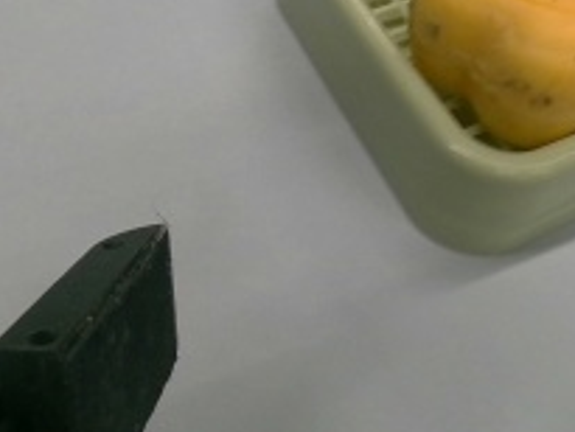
> Which is the more distant of the spot at pixel (545, 37) and the spot at pixel (65, 385)?
the spot at pixel (545, 37)
> Camera-to-spot at pixel (124, 211) range?
approx. 0.163 meters
> Could you estimate how far the spot at pixel (119, 169) is from the camera?
approx. 0.170 meters
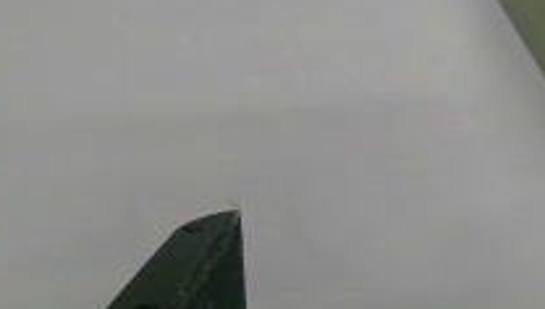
> Camera-to-spot at pixel (533, 24) range?
approx. 0.189 meters
> Could you estimate how far the spot at pixel (258, 119) is from the camera?
approx. 0.173 meters
